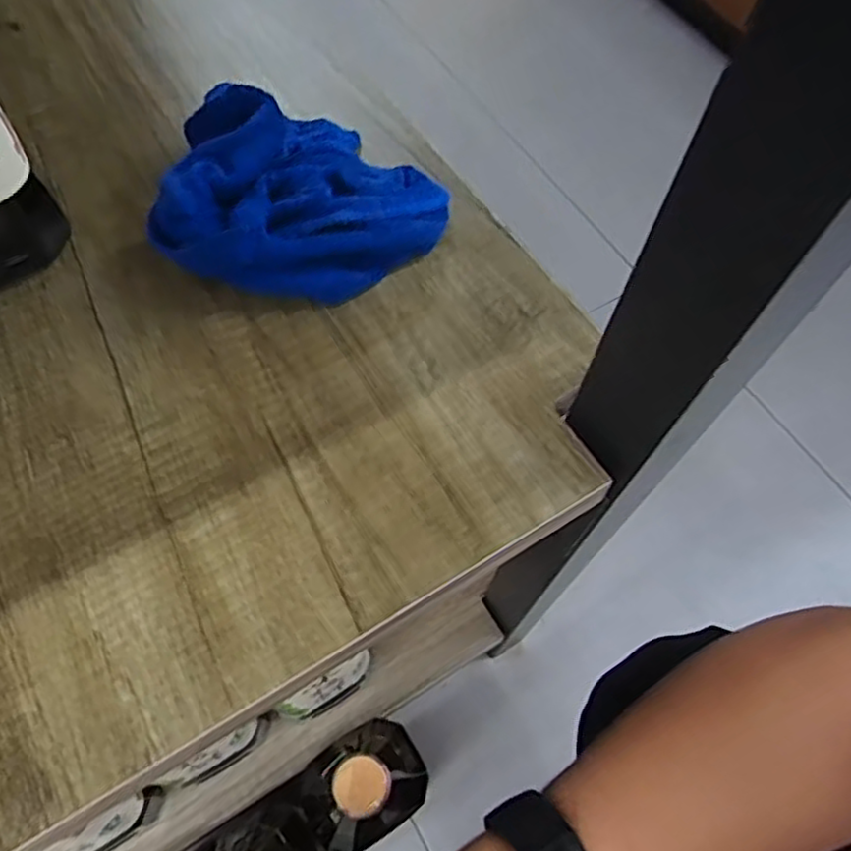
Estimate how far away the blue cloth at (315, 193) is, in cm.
31.0
